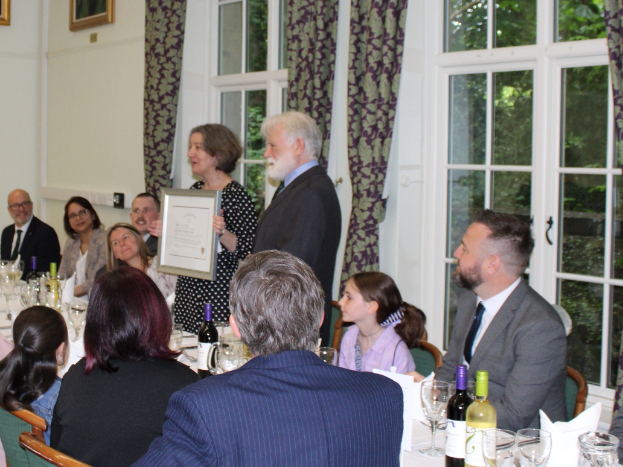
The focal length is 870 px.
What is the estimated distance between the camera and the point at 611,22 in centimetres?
443

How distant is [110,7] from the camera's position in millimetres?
8749

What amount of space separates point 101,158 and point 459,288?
15.7 ft

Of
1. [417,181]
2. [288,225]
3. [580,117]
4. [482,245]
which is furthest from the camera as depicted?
[417,181]

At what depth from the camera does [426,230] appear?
19.4ft

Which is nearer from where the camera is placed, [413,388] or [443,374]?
[413,388]

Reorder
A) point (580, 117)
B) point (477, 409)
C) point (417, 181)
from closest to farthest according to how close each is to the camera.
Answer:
1. point (477, 409)
2. point (580, 117)
3. point (417, 181)

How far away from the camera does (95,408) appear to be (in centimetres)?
249

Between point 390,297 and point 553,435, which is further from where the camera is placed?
point 390,297

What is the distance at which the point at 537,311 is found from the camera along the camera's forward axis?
3.30 meters

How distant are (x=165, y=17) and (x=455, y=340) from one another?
5.26m

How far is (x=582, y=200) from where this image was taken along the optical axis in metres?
5.03

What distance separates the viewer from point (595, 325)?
5031 mm

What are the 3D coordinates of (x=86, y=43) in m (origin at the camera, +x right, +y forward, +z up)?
(-2.46, 9.35, 2.08)

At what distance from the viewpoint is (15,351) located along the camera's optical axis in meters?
2.99

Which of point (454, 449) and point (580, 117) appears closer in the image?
point (454, 449)

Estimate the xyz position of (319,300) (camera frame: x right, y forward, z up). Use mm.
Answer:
(18, 2113, -161)

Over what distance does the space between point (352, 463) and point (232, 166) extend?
10.3 ft

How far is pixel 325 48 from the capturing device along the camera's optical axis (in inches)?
243

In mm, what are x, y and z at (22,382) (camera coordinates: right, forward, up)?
(-989, 2970, -508)

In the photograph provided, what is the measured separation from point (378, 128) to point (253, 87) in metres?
2.20

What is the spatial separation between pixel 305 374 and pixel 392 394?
0.24 meters

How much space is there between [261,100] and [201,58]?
36.9 inches
